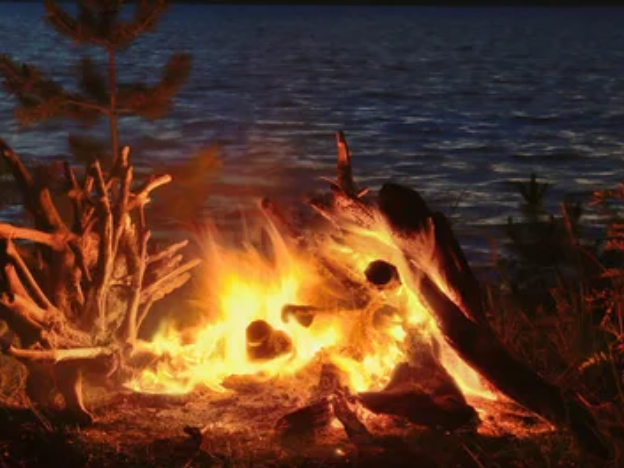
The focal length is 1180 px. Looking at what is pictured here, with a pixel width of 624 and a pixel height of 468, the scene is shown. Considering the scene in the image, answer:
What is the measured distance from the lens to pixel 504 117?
4256 cm

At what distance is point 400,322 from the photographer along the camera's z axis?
582 cm

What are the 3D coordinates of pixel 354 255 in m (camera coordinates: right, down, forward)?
(0.22, 0.11, 6.01)

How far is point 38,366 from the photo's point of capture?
5.60 m

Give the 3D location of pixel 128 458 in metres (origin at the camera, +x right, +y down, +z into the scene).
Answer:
(-0.79, 0.97, 5.04)

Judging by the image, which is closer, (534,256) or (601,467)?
(601,467)

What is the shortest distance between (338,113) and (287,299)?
36.5 m

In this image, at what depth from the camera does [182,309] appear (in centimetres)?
945

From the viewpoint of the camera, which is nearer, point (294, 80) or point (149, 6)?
point (149, 6)

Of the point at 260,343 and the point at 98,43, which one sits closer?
the point at 260,343

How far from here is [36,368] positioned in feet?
18.5

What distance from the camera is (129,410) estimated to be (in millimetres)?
5691

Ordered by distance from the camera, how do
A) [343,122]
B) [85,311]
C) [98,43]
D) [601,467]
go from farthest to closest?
[343,122], [98,43], [85,311], [601,467]

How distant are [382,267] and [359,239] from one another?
363 millimetres

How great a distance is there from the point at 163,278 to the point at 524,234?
21.0 feet

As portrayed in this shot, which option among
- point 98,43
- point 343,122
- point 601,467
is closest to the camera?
point 601,467

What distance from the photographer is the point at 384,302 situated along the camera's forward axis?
19.2 feet

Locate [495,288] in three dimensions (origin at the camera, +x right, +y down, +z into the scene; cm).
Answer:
(148, 44, 955)

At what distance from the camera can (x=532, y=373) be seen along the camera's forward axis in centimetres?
520

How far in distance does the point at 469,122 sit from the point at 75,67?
3084 centimetres

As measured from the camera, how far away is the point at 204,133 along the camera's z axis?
34408mm

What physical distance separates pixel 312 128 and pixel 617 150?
968cm

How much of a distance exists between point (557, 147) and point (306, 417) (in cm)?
2821
